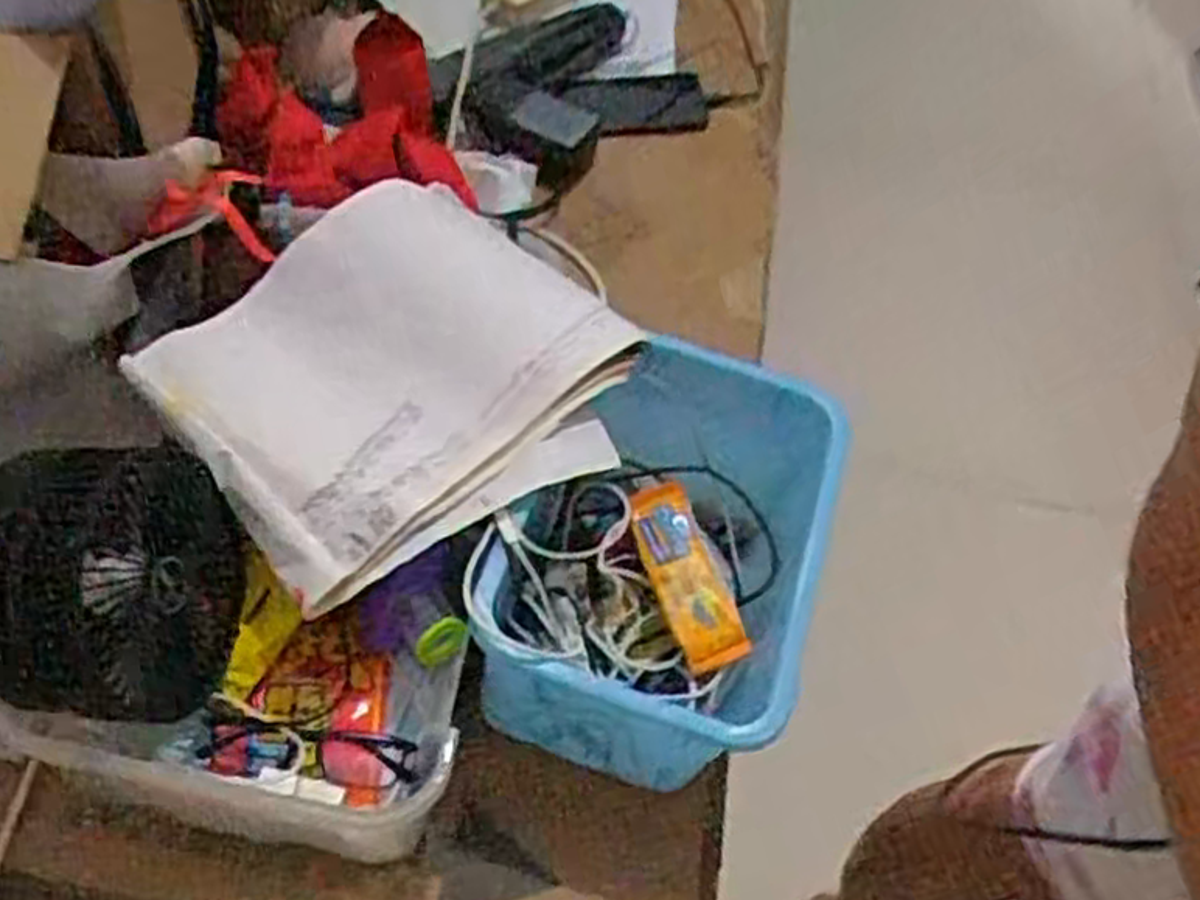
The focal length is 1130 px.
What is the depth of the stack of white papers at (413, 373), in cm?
72.7
